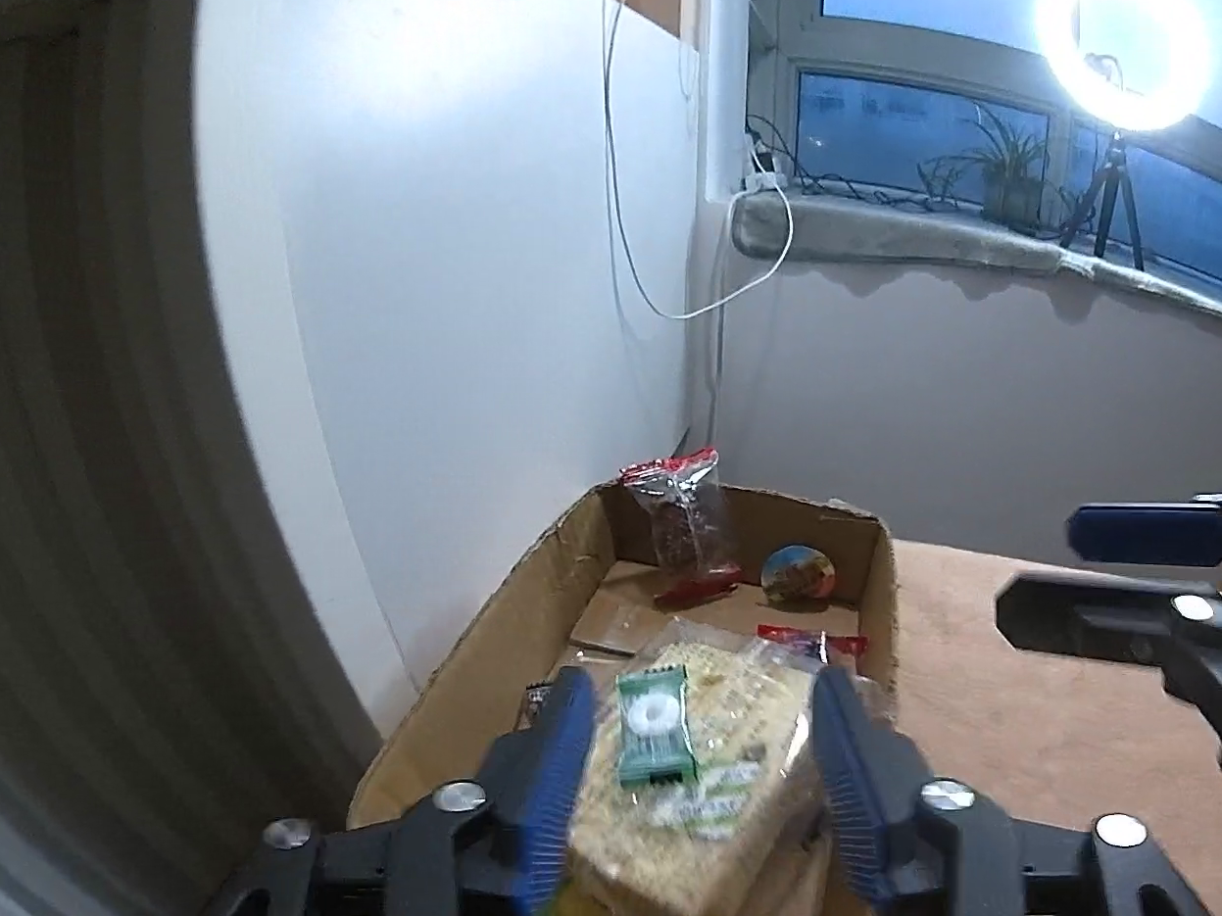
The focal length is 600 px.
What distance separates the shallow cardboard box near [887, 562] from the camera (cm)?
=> 29.5 cm
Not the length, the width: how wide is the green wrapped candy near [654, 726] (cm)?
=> 2.3 cm
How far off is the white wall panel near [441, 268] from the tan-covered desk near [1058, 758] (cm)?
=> 39.2 cm
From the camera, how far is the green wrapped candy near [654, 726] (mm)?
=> 192 mm
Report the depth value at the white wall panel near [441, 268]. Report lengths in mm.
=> 251 mm
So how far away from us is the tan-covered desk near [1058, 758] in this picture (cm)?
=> 25.4 cm
